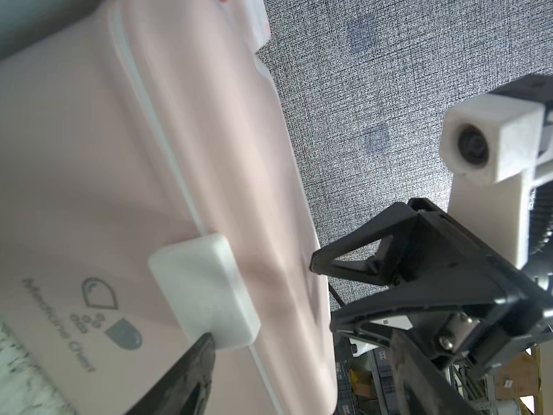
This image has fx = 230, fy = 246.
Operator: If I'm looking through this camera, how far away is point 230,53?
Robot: 85 mm
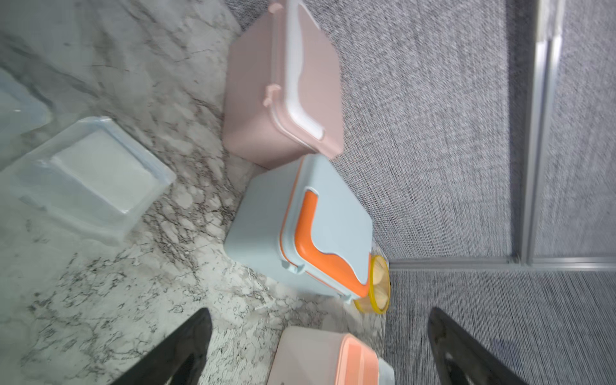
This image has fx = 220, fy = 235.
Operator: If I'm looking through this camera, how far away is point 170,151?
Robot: 288 mm
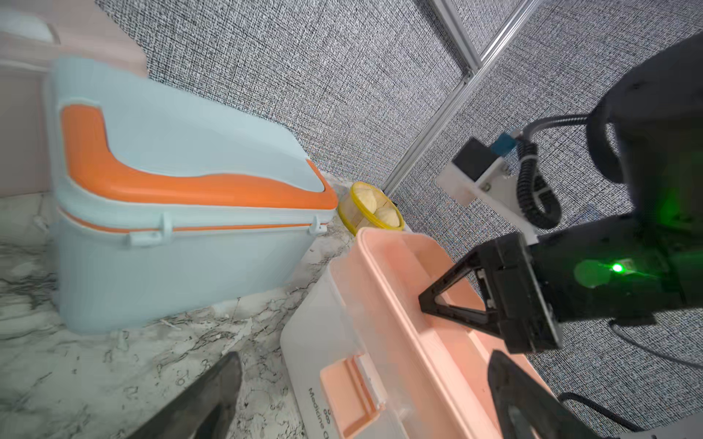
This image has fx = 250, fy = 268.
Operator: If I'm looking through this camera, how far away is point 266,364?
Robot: 263 mm
